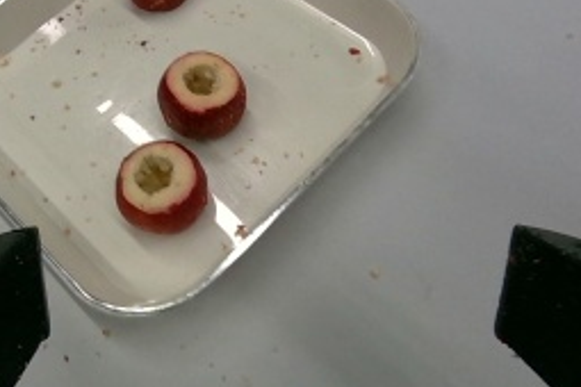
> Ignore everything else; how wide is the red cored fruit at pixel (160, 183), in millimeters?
28
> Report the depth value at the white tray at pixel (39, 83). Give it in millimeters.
205
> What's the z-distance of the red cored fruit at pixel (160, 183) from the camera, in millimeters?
162
